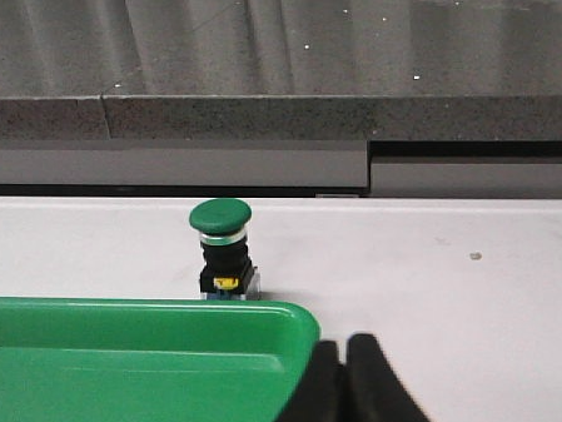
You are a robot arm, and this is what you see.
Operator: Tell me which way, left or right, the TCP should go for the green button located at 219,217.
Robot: Left.
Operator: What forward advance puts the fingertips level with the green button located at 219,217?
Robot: Approx. 253 millimeters.
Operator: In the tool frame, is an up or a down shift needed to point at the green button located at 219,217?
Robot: Down.
